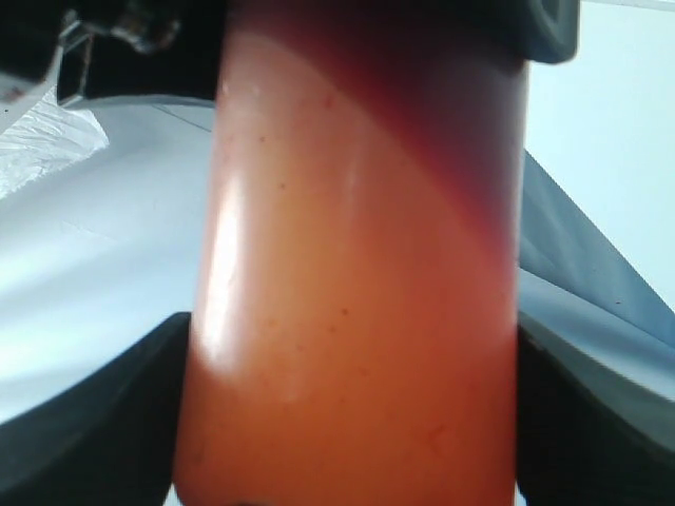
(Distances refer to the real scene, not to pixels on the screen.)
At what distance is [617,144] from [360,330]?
1.197 feet

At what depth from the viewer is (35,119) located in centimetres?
92.6

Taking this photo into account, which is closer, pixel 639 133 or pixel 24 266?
pixel 639 133

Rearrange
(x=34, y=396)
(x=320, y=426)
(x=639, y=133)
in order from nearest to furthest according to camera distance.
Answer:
(x=320, y=426)
(x=639, y=133)
(x=34, y=396)

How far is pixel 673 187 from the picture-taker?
1.206 feet

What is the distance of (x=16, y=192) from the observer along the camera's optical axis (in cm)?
90.1

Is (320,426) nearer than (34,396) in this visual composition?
Yes

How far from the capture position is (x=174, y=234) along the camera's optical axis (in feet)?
3.04

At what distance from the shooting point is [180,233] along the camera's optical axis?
0.93m

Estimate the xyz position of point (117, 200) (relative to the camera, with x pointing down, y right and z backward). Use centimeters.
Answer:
(-5.1, -38.5, -92.0)

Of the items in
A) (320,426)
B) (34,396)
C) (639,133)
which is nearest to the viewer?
(320,426)

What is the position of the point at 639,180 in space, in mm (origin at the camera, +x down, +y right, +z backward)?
(-36, 225, -388)

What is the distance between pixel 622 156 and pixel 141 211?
0.78 meters

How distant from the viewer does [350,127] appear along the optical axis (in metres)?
0.09

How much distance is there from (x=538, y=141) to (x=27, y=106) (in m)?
0.87

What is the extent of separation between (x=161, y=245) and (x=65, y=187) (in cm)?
19.2

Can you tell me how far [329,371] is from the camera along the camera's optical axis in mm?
85

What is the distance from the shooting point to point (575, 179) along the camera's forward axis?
0.44 m

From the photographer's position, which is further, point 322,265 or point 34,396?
point 34,396

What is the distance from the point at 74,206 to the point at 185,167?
198 millimetres

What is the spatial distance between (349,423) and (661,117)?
341 millimetres

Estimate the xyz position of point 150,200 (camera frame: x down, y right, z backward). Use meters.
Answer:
(-0.051, -0.332, -0.932)

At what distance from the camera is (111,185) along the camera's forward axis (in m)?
0.93
